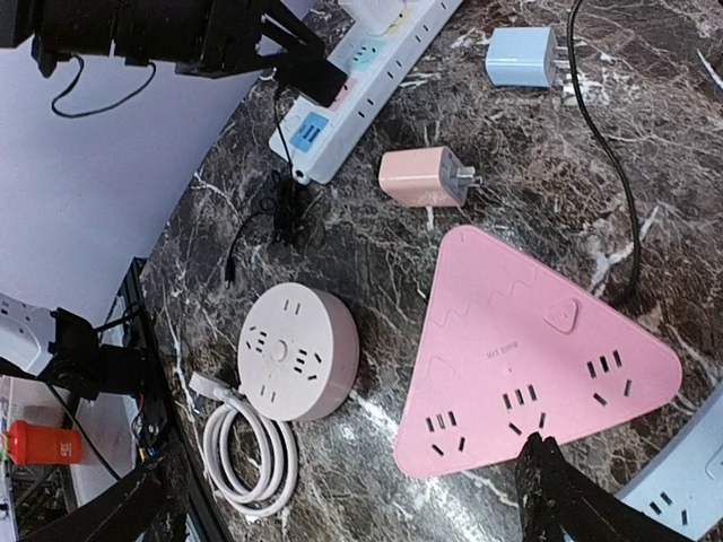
x, y, z in mm of the long white power strip relative to the camera (x right, y down, z forward)? -> (-23, -111, 302)
Work out the vector from the gripper's fingertips to the pink adapter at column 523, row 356, giving x, y, z in mm along the camera axes x right, y down, z forward. -> (78, -14, 67)
